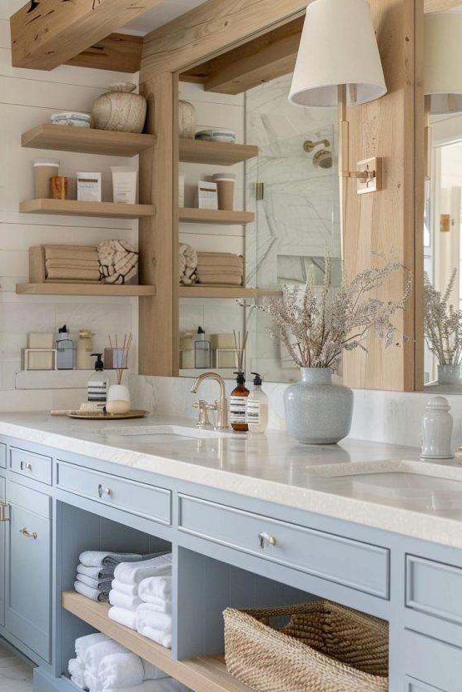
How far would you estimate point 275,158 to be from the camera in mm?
3172

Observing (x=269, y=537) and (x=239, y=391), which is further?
(x=239, y=391)

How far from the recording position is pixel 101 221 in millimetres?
4050

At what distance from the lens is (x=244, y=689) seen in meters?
2.13

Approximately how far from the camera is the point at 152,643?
2455 mm

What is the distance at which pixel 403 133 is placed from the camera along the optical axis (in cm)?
259

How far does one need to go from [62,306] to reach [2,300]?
25 cm

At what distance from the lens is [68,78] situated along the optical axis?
13.1ft

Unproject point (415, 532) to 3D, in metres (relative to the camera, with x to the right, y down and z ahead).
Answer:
(0.30, 0.30, 1.54)

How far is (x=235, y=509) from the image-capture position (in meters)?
2.05

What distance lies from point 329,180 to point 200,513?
119 cm

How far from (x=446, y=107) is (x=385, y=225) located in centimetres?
35

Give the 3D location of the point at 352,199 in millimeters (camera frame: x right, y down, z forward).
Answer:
(352, -425, 2775)

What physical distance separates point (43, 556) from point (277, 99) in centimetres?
168

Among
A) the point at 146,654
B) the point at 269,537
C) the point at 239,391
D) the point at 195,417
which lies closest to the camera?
the point at 269,537

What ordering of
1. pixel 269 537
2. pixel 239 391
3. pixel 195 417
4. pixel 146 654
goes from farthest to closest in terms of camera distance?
pixel 195 417 → pixel 239 391 → pixel 146 654 → pixel 269 537

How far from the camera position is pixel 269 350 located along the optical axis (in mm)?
3171

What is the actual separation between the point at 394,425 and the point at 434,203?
1.96ft

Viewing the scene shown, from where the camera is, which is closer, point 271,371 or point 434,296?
point 434,296

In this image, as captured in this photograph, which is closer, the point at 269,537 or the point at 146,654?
the point at 269,537

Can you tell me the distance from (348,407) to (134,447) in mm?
576

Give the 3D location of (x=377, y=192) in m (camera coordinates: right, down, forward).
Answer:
(0.41, -0.43, 2.67)

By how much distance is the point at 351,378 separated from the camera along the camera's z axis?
2760 millimetres
